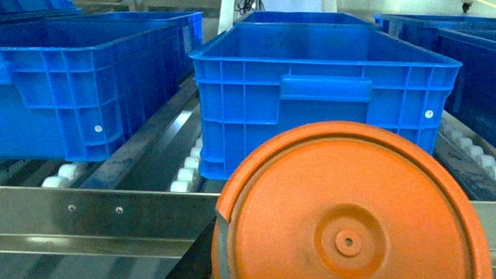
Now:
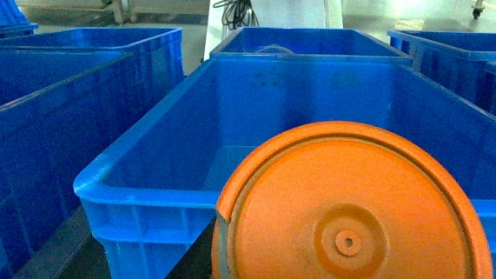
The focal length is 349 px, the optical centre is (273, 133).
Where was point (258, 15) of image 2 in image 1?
[264, 2]
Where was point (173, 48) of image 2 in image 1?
[196, 27]
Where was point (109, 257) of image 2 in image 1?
[203, 96]
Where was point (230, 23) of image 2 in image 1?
[241, 9]
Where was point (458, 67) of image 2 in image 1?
[419, 34]
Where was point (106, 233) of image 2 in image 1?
[205, 79]
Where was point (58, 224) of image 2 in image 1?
[141, 124]
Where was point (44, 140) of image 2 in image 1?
[135, 66]
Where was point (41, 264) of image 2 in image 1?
[141, 135]
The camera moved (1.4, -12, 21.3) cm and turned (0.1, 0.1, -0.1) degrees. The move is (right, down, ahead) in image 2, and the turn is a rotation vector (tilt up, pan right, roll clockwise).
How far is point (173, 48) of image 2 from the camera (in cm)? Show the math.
In image 1: (196, 27)
Lens distortion: small
With the camera's turn undone = (196, 27) rotated by (-0.1, -0.1, 0.1) degrees = (196, 27)
Shift in x = 196 - 173 = 23 px
Pixels from centre = 196 - 273 = -77 px
Depth = (focal length * move right - pixels from centre * move ahead) / shift = (349 * 1.4 - (-77) * 21.3) / 23 = (488.6 - (-1640.1)) / 23 = 2128.7 / 23 = 92.6 cm
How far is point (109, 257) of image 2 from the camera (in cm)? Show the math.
In image 1: (203, 96)
Lens distortion: small
With the camera's turn undone = (203, 96) rotated by (-0.1, -0.1, 0.1) degrees = (202, 96)
Shift in y = 96 - 257 = -161 px
Pixels from centre = 96 - 133 = -37 px
Depth = (focal length * move down - pixels from centre * move ahead) / shift = (349 * (-12) - (-37) * 21.3) / (-161) = (-4188 - (-788.1)) / (-161) = -3399.9 / (-161) = 21.1 cm
